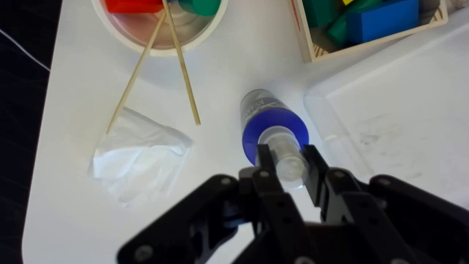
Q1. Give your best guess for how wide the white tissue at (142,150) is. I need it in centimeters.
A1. 11.2 cm

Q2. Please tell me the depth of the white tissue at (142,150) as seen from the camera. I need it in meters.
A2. 0.361 m

